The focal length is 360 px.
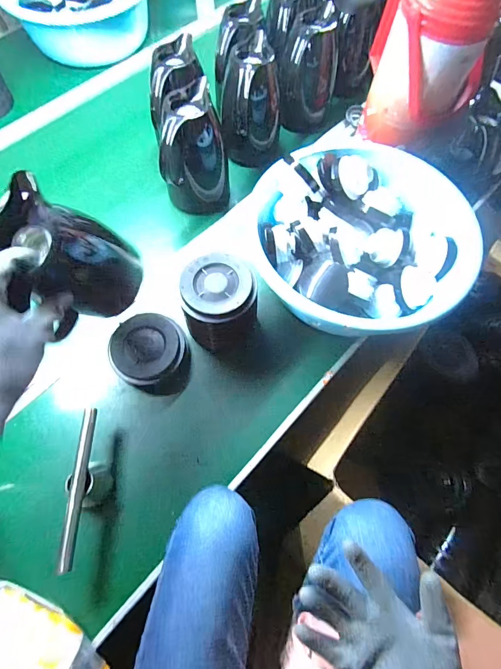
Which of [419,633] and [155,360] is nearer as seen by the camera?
[419,633]

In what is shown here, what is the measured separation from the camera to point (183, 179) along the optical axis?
68.7 centimetres

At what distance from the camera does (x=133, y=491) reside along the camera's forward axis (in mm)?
535

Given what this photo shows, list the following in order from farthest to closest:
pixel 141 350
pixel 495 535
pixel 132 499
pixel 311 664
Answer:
pixel 495 535
pixel 141 350
pixel 132 499
pixel 311 664

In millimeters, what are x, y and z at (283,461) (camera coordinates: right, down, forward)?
(61, 233, 662)

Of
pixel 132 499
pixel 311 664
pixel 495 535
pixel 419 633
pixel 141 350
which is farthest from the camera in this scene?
pixel 495 535

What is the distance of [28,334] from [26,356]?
21 mm

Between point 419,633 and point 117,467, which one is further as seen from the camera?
point 117,467

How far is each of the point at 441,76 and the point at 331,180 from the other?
0.246m

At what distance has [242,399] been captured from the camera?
61.4 centimetres

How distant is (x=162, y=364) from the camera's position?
0.590m

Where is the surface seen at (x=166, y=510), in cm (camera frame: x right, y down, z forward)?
(-12.4, 26.0, 53.5)

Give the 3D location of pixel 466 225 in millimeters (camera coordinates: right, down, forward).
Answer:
(359, -181, 600)

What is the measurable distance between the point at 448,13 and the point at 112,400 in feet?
2.603

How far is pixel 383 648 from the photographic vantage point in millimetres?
349

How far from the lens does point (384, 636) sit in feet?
1.151

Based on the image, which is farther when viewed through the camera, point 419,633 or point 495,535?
point 495,535

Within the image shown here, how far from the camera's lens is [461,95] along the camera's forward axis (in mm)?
677

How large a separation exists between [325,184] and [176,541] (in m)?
0.581

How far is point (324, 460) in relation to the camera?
0.608 m

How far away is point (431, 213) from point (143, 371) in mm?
570

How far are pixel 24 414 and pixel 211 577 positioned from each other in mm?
385

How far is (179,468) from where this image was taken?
558 mm
